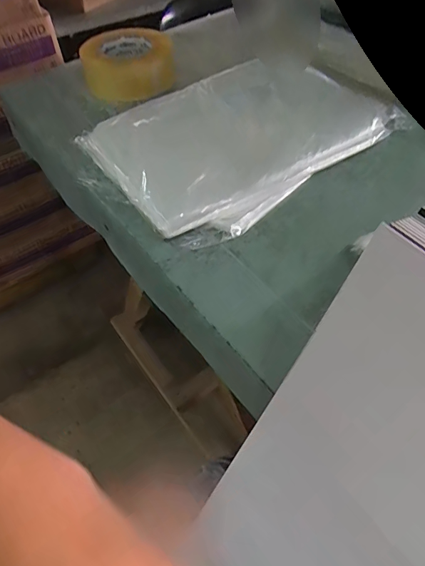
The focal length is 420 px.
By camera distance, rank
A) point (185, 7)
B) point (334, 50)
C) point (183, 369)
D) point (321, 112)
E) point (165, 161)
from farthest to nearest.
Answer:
point (185, 7)
point (183, 369)
point (334, 50)
point (321, 112)
point (165, 161)

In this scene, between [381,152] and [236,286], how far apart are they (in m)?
0.286

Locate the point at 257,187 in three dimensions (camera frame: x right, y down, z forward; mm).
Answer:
(50, -106, 470)

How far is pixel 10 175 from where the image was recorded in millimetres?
1221

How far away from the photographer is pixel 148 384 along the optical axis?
118.1 centimetres

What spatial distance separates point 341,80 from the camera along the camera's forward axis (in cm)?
62.6

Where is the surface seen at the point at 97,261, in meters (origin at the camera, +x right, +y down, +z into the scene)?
(-0.391, -0.071, 1.436)

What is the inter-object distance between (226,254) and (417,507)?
0.263 metres

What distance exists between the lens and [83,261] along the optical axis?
4.635 feet

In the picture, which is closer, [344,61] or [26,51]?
[344,61]

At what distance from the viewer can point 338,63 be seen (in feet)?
2.197

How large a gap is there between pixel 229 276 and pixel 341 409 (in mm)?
182

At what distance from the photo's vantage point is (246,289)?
0.407m

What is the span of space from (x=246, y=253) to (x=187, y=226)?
6.7 cm

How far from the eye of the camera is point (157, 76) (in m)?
0.658

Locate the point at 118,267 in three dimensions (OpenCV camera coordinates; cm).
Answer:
(-29.3, -4.8, 131.3)

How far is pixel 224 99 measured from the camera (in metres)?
0.588

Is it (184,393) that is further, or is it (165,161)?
(184,393)

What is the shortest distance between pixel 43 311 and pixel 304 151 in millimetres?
1030

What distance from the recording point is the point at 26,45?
43.28 inches

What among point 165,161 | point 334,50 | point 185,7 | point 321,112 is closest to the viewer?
point 165,161

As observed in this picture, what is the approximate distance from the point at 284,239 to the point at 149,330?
64.2 cm
